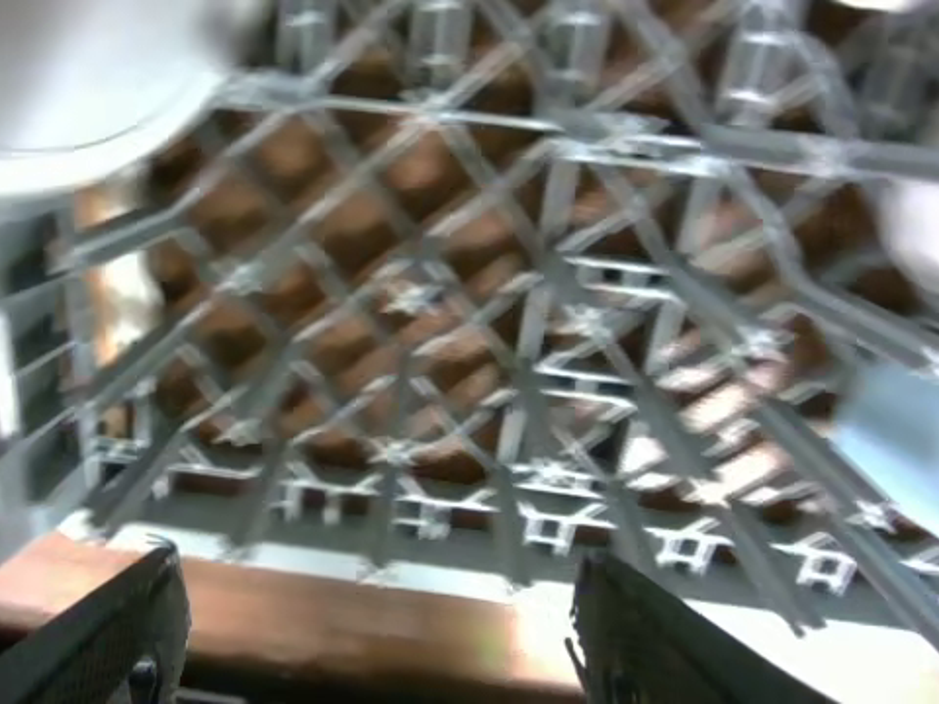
> how far do I still have to push forward to be even with the dishwasher rack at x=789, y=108
I need it in centimeters. Don't use digits.
Eighteen centimetres.
> The dishwasher rack — left of the gripper or not? Write 1 for yes and 0 for no.
0
> In the gripper's camera frame: up or down to point at the dishwasher rack?
Up.
